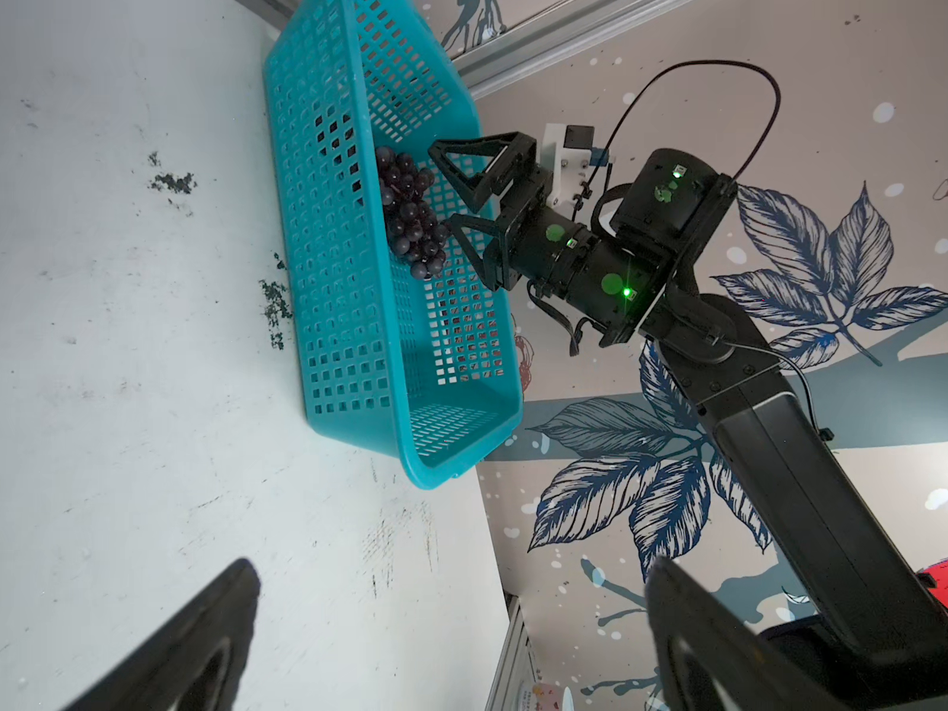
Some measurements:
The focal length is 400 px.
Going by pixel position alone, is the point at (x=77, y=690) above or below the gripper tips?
below

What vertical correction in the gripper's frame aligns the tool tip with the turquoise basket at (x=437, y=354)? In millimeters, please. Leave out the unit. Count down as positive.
133

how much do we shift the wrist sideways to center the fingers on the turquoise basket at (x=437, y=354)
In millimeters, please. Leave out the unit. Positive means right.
-14

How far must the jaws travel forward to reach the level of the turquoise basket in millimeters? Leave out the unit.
359

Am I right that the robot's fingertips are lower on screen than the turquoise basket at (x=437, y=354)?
yes

